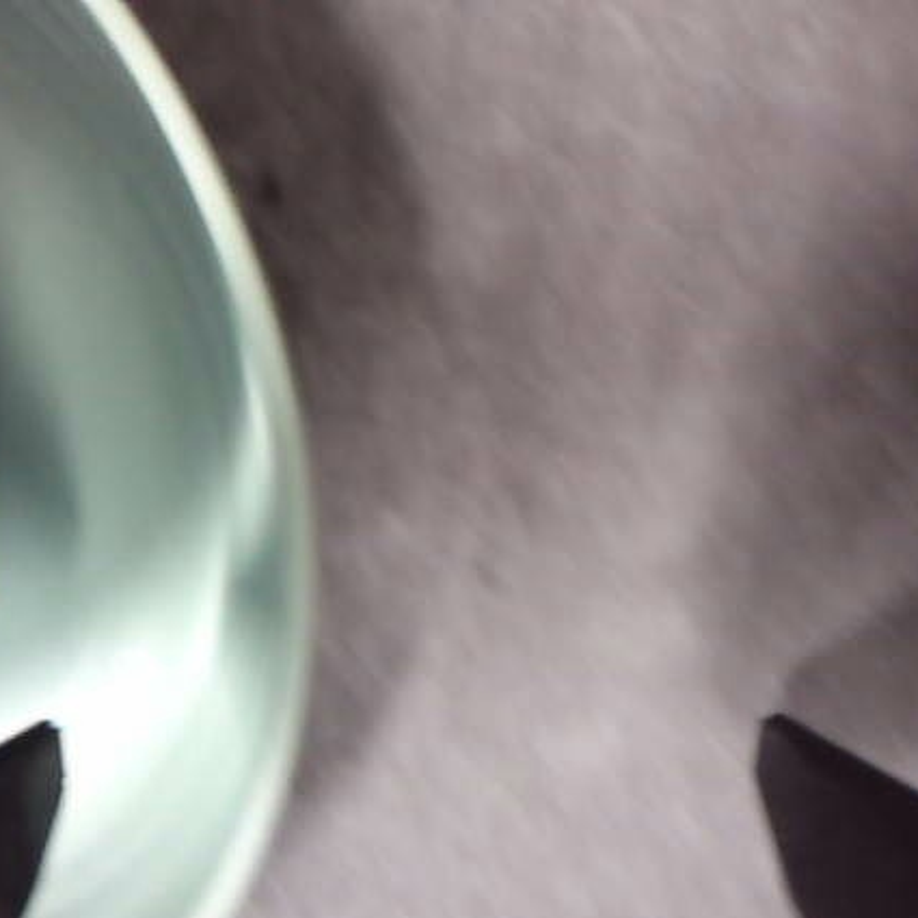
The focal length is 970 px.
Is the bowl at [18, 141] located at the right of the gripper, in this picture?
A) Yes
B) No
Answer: B)
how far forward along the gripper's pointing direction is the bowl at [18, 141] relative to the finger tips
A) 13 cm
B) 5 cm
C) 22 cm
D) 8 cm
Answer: B)
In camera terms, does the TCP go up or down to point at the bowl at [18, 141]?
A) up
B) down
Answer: A)
